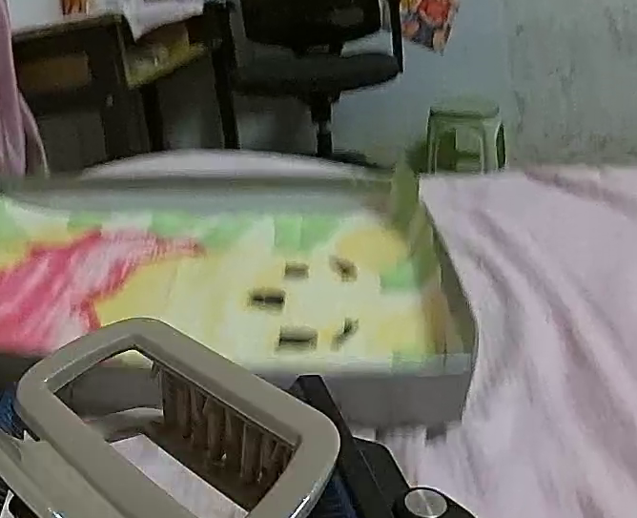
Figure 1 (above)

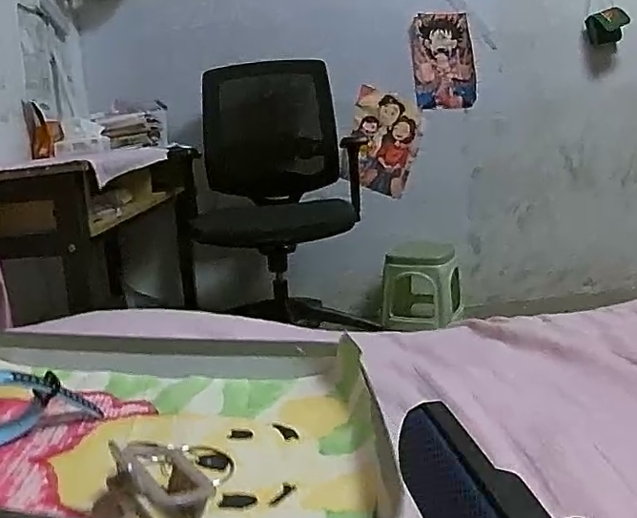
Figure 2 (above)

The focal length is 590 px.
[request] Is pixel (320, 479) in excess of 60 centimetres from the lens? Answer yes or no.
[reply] No
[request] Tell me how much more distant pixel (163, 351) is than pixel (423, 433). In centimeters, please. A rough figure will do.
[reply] 37 centimetres
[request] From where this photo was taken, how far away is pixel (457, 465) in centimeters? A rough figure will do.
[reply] 9 centimetres
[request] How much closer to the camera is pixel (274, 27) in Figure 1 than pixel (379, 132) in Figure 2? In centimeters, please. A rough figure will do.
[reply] 36 centimetres
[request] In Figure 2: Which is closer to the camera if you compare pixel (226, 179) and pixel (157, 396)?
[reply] Pixel (157, 396)
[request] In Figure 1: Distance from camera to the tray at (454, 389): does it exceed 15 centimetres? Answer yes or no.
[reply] Yes
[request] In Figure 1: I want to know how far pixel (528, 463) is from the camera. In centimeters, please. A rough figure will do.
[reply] 23 centimetres
